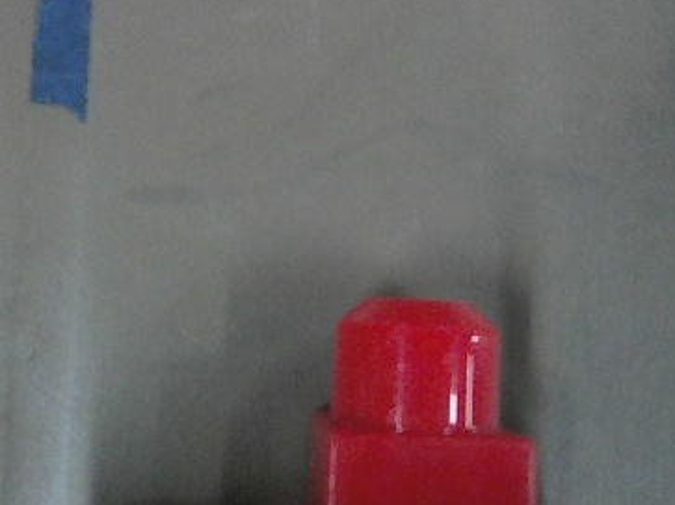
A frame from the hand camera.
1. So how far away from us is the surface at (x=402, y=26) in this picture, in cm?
around 16.3 cm
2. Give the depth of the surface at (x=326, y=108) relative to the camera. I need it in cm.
around 16.0 cm
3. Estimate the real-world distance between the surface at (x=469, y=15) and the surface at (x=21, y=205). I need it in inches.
around 3.5 in
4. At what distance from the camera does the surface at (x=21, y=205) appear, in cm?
around 15.3 cm
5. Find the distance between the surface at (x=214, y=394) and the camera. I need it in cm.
around 15.6 cm
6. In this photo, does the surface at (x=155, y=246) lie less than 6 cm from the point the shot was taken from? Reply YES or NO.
NO
